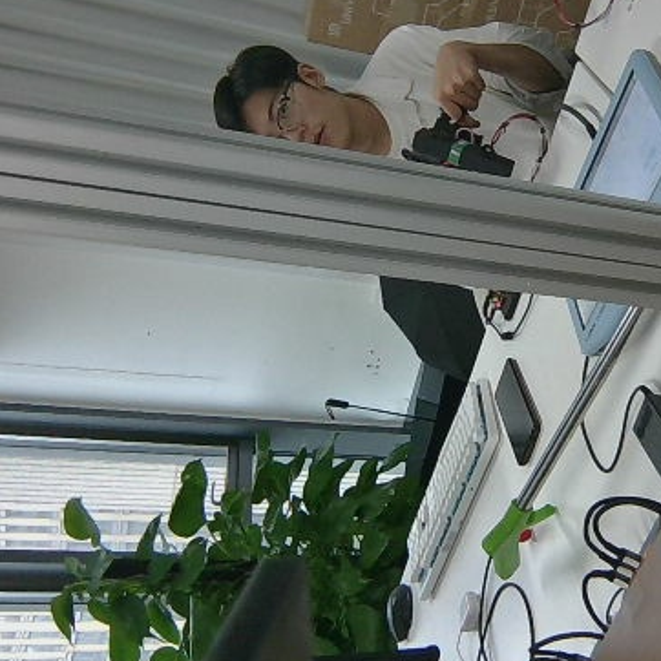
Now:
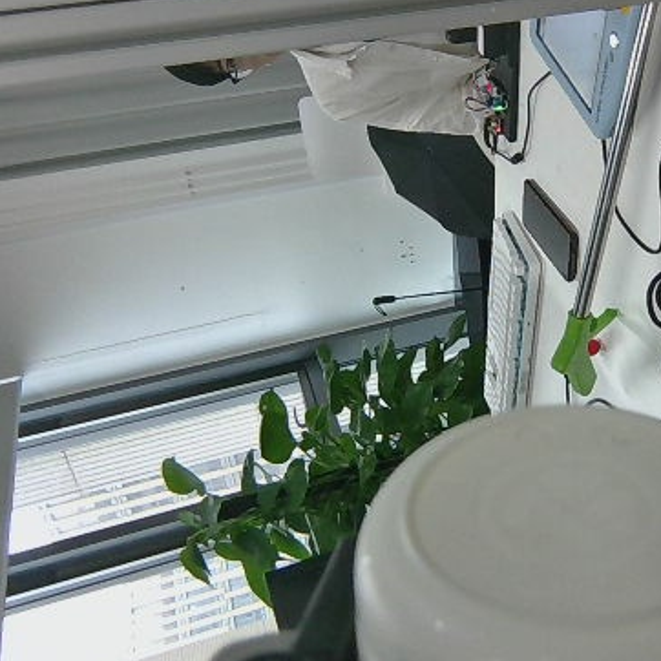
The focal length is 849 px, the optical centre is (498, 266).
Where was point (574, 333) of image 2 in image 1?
[511, 522]
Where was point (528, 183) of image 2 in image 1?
[510, 362]
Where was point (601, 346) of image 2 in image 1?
[532, 536]
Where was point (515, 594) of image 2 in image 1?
out of view
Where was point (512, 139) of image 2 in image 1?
[507, 317]
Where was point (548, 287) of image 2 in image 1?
[500, 461]
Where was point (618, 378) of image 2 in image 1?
[538, 572]
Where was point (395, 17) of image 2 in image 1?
[452, 270]
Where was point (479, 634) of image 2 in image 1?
out of view
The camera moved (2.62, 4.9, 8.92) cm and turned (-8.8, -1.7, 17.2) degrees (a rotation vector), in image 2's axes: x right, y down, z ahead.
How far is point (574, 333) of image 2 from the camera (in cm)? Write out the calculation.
Same point in image 1: (511, 522)
Lens distortion: small
Corrected for the turn = (511, 522) rotated by (8.8, 1.7, -17.2) degrees = (589, 369)
Shift in y = 369 − 333 = 36 px
Pixels from centre = 369 − 266 = 103 px
Depth = (focal length × move down − pixels from centre × move ahead) / shift = (849 × 4.9 − 103 × 8.92) / 36 = (4160.1 − 918.76) / 36 = 3241.34 / 36 = 90.0 cm
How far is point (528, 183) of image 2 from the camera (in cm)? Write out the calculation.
Same point in image 1: (510, 362)
Lens distortion: small
Corrected for the turn = (510, 362) rotated by (8.8, 1.7, -17.2) degrees = (543, 222)
Shift in y = 222 − 183 = 39 px
Pixels from centre = 222 − 266 = -44 px
Depth = (focal length × move down − pixels from centre × move ahead) / shift = (849 × 4.9 − (-44) × 8.92) / 39 = (4160.1 − (-392.48)) / 39 = 4552.58 / 39 = 116.7 cm
